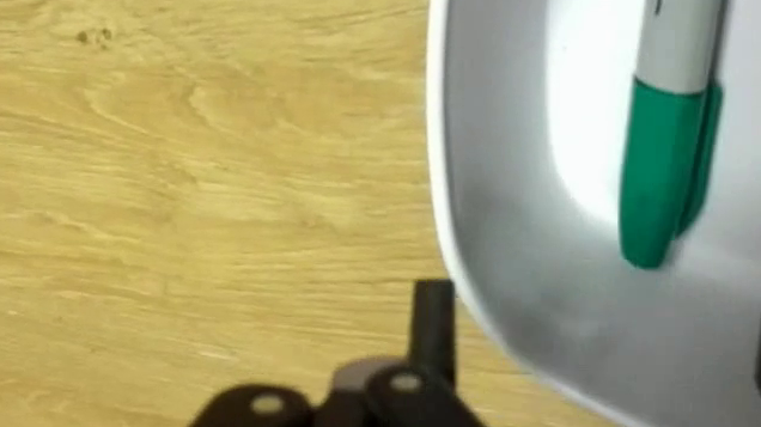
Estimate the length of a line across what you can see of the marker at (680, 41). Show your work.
Actual size: about 1.9 cm
Edges: (639, 36), (718, 47)
Size in the image = sqrt((718 - 639)^2 + (47 - 36)^2) = 80 px
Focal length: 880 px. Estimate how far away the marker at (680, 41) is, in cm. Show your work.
Distance = focal length * actual size / size in the image = 880 * 1.9 / 80 = 20.9 cm
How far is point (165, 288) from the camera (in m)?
0.358
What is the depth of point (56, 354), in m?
0.414
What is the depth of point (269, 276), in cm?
33.0
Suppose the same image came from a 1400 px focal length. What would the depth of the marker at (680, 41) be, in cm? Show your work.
Distance = focal length * actual size / size in the image = 1400 * 1.9 / 80 = 33.2 cm
